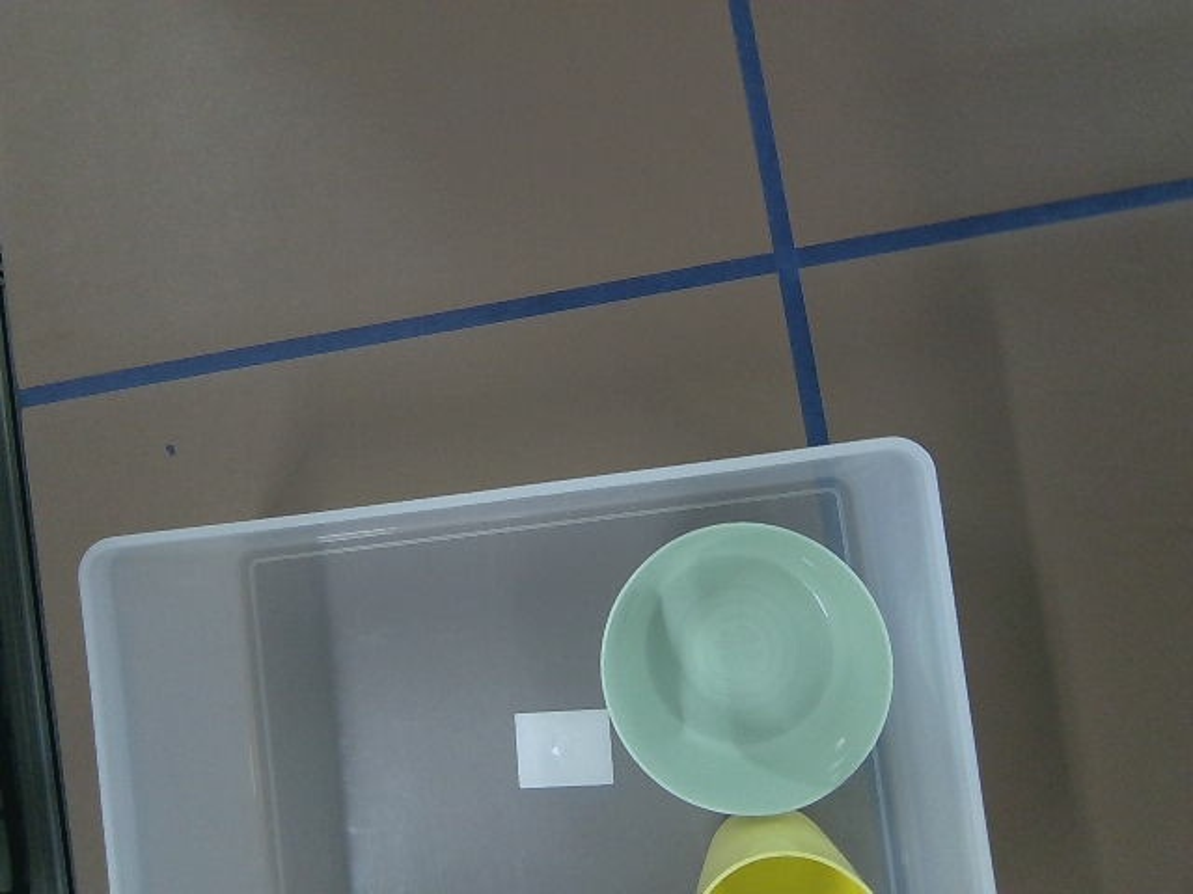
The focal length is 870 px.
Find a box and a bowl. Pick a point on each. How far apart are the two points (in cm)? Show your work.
Box: pixel (170, 708), depth: about 42.3 cm
Bowl: pixel (746, 667), depth: about 40.1 cm
Offset across the image: about 27.9 cm
Depth offset = 42.3 - 40.1 = 2.2 cm
Straight-line distance = sqrt(offset across the image^2 + depth offset^2) = sqrt(27.9^2 + 2.2^2) = 28.0 cm
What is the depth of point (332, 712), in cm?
42.1
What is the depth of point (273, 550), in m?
0.427
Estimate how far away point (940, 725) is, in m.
0.319
